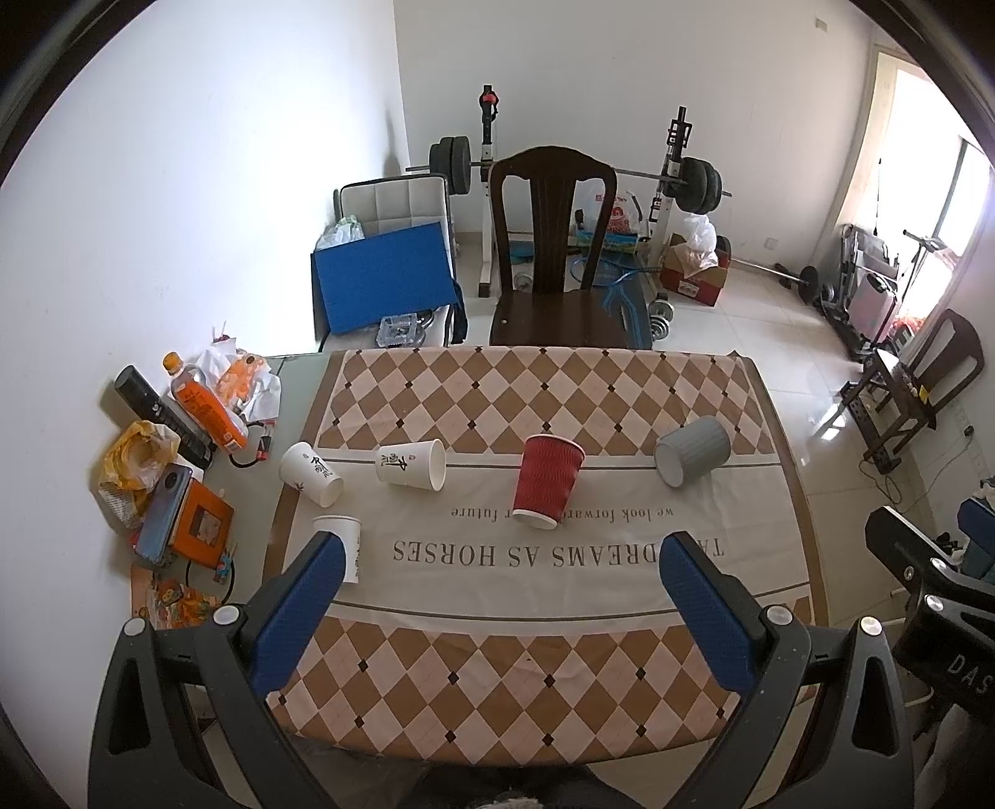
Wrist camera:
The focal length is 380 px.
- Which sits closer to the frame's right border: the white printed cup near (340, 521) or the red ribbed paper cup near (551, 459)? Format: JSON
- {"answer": "the red ribbed paper cup"}
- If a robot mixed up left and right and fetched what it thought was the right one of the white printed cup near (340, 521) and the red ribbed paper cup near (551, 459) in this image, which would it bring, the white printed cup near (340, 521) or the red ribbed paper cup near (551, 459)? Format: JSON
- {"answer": "the white printed cup"}
